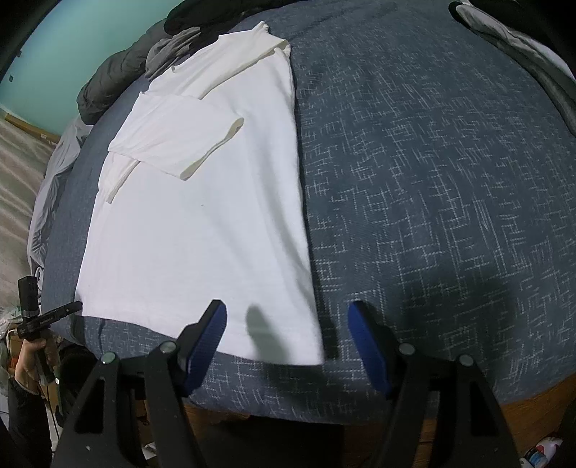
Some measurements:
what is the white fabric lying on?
it's lying on the dark blue-grey bed cover.

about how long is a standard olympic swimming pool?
50 metres

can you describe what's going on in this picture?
a robot's black gripper is over a dark blue-grey bed with a white piece of fabric spread on it, and another gripper is at the left edge by the fabric's corner.

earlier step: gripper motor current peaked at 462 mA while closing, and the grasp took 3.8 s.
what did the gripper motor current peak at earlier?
it peaked at 462 mA.

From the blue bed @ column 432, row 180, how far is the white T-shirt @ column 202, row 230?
19.2cm

